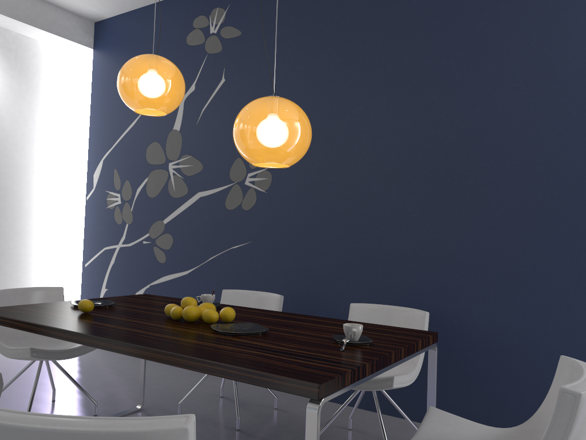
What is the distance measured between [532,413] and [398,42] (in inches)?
102

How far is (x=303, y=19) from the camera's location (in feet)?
13.4

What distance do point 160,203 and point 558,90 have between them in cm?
346

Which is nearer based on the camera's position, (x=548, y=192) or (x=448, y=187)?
(x=548, y=192)

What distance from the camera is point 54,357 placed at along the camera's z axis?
9.91ft

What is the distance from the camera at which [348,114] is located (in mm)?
3811

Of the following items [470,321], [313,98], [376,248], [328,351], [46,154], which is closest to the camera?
[328,351]

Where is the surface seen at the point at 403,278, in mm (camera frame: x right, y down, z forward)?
(766, 402, 3512)

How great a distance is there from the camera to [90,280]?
213 inches

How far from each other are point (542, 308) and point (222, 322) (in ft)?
6.29

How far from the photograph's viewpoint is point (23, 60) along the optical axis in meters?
5.23

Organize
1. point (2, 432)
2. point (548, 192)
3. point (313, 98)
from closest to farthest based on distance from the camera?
1. point (2, 432)
2. point (548, 192)
3. point (313, 98)

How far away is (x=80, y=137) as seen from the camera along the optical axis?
580cm

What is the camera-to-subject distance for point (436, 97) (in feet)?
11.3

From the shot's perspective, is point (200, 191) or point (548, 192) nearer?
point (548, 192)

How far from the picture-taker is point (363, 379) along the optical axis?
1.71m

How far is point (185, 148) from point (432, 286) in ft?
8.54

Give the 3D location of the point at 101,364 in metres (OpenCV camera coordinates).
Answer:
(-1.74, 1.31, 4.60)

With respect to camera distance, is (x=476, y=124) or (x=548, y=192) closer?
(x=548, y=192)

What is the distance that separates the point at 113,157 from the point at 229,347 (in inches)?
155

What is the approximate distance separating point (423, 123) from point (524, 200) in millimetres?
844

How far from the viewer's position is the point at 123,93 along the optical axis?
8.71 ft

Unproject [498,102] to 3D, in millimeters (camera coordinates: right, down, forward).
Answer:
(1306, -749, 3231)
